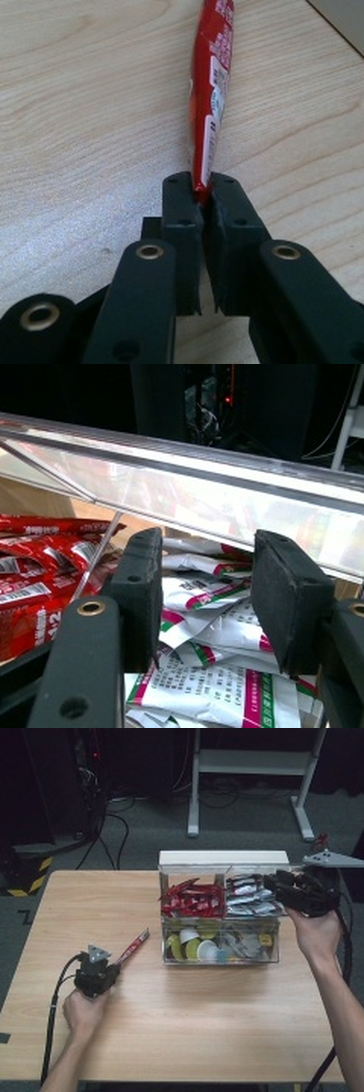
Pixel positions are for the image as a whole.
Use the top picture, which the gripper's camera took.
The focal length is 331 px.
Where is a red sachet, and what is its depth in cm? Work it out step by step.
Pixel: (211, 83)
Endpoints: (192, 97), (225, 101)
Apparent size = √((225 − 192)² + (101 − 97)²) = 33 px
Actual size ≈ 1.0 cm
Distance = focal length × actual size / apparent size = 331 × 1.0 / 33 = 10.0 cm
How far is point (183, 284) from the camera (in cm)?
7.6
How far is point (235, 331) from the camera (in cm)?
9.9
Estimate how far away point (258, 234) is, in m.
0.075
